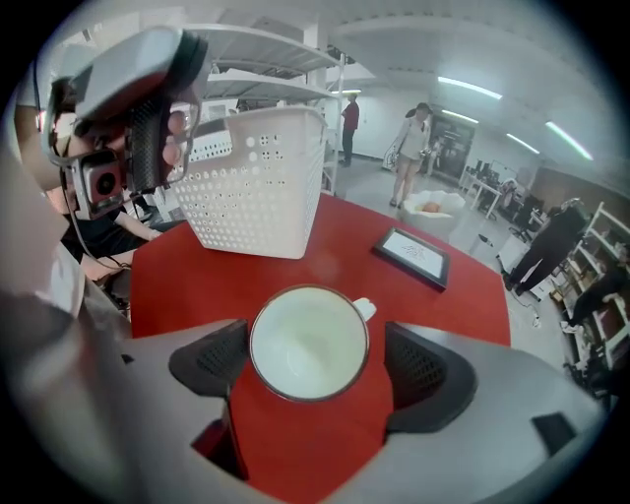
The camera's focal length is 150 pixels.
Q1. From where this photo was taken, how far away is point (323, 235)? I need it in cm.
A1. approx. 32.9 cm

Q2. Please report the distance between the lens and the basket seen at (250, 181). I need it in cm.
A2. approx. 16.5 cm

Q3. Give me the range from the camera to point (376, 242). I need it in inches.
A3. approx. 12.4 in

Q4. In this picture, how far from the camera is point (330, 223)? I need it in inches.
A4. approx. 14.4 in

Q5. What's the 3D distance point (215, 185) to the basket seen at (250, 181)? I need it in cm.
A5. approx. 5.8 cm

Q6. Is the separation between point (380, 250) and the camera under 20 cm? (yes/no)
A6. no

